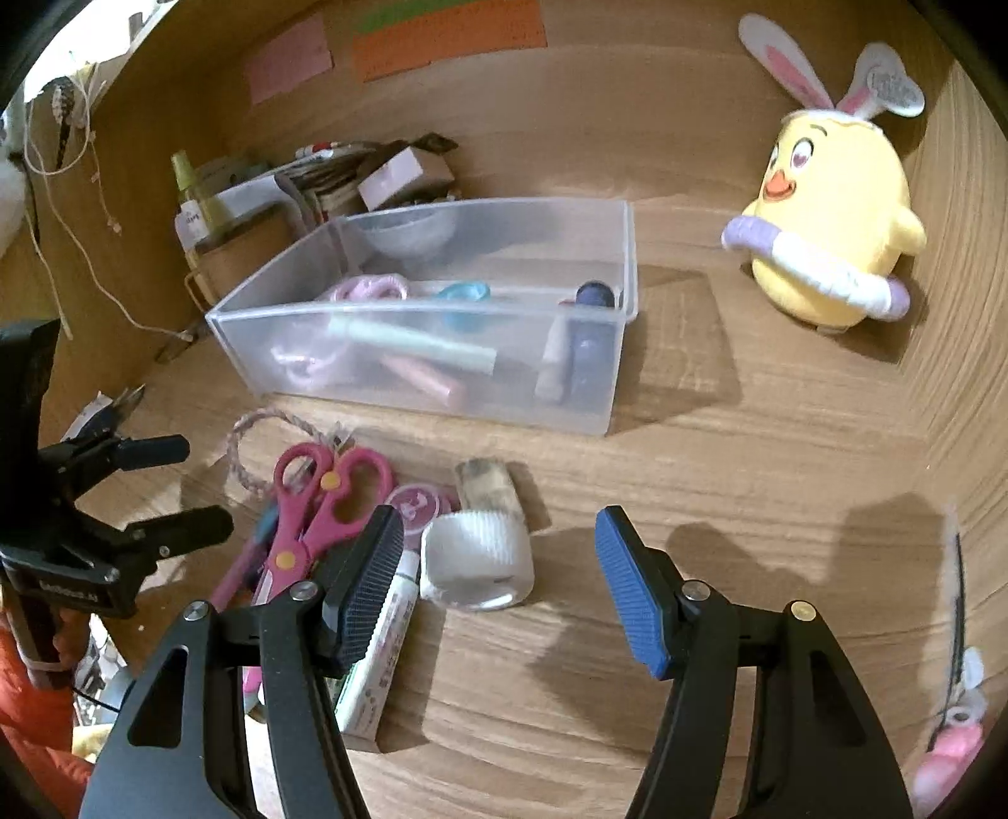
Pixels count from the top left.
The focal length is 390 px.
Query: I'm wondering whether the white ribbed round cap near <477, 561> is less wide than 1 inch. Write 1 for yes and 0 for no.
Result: 0
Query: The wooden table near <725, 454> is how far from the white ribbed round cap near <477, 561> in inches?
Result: I'd say 5.3 inches.
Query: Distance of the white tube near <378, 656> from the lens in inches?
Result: The camera is 4.5 inches from the white tube near <378, 656>.
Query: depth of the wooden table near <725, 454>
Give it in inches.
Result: I'd estimate 6.7 inches.
